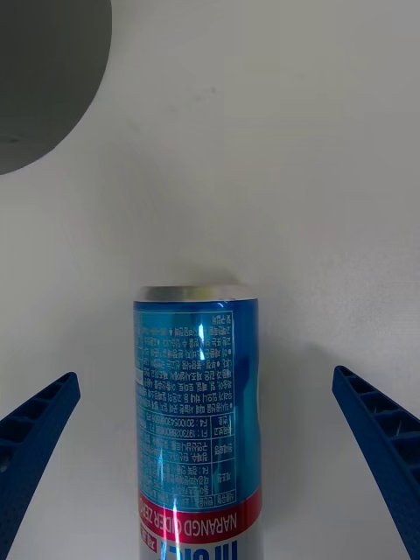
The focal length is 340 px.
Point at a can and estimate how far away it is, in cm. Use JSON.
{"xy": [199, 446], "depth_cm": 12.3}
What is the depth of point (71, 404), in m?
0.133
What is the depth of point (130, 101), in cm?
18.3
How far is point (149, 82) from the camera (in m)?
0.182
